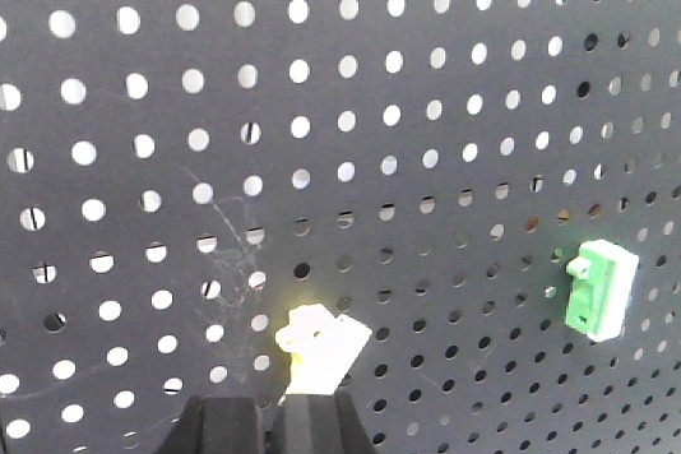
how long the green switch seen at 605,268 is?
around 0.038 meters
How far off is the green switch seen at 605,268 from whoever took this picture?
around 0.243 meters
